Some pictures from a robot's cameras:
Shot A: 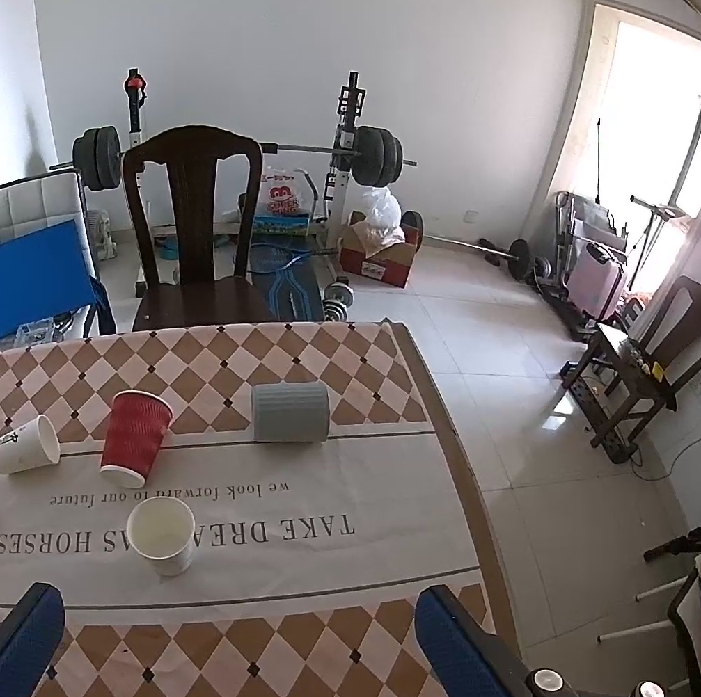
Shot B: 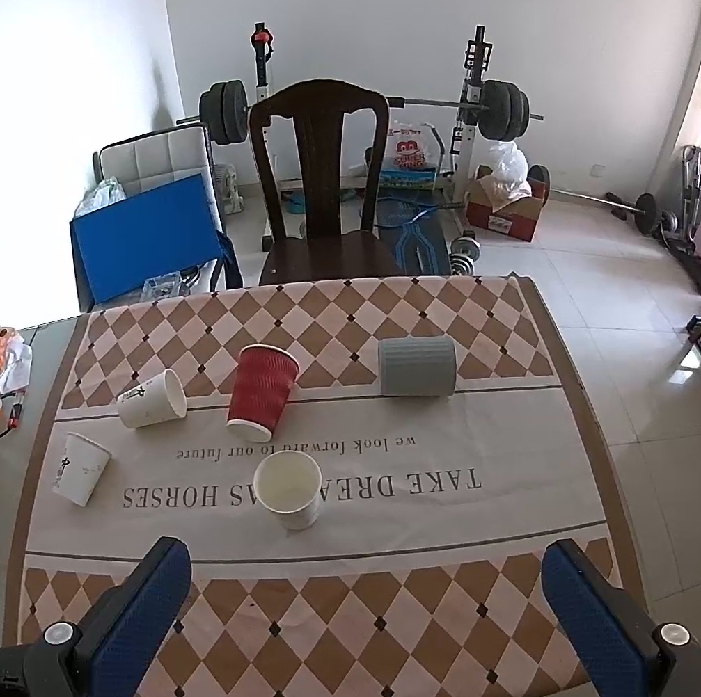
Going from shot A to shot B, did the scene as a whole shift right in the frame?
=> yes
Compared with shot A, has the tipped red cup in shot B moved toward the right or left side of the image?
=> right
